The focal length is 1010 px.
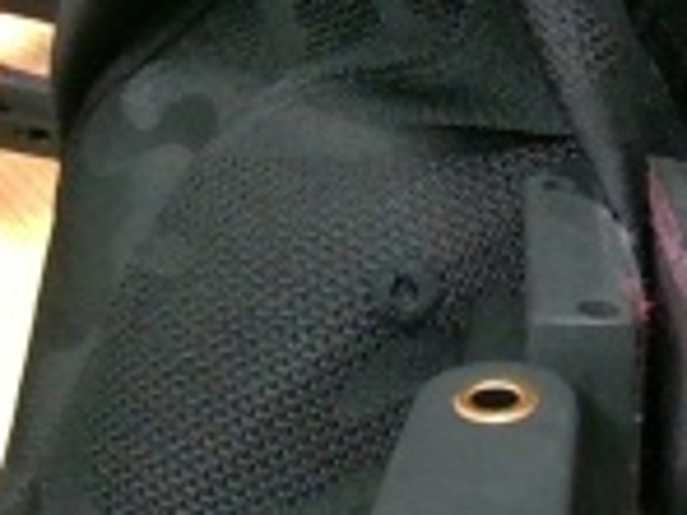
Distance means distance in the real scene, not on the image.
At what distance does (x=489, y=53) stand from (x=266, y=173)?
3.1cm

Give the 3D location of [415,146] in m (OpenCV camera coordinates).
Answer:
(0.009, -0.013, 0.122)

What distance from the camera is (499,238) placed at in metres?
0.107

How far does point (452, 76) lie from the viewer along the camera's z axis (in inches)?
5.02

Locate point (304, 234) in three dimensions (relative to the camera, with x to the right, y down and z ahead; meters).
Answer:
(-0.004, -0.003, 0.114)

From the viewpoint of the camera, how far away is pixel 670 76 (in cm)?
13.1

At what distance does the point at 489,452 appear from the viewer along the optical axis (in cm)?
6.8

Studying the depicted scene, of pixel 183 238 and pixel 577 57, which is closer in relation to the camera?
pixel 577 57

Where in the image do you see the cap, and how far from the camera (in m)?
(327, 229), 0.113 m

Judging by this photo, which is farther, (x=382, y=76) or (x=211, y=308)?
(x=382, y=76)

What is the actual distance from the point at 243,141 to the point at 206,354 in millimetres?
36

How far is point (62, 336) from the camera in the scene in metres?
0.134

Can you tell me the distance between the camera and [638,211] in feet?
0.329

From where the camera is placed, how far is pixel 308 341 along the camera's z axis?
0.341 feet

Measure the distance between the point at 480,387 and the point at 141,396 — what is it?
47 millimetres

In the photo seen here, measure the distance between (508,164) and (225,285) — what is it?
0.112 feet

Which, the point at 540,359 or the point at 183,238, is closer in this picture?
the point at 540,359

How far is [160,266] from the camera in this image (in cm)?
12.5
